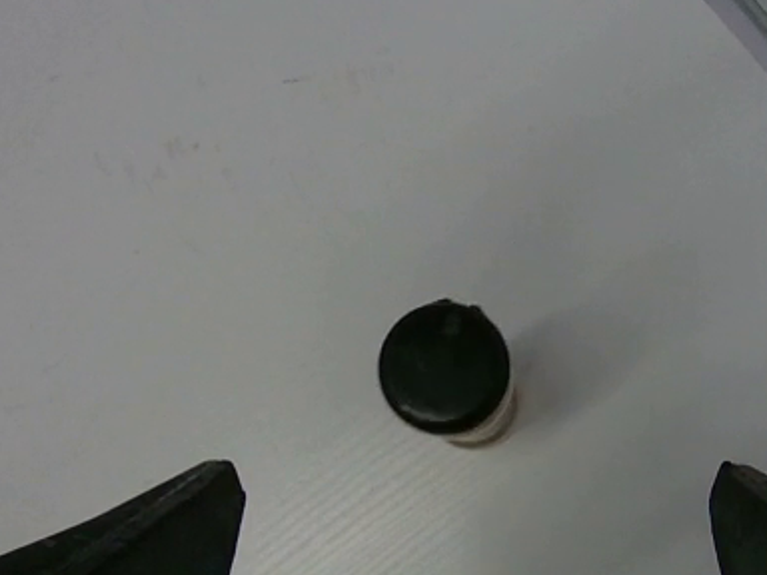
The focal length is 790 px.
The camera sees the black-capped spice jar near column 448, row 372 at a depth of 23.9cm.
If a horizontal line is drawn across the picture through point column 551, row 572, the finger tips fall above it.
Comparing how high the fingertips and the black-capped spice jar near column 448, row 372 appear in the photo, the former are lower.
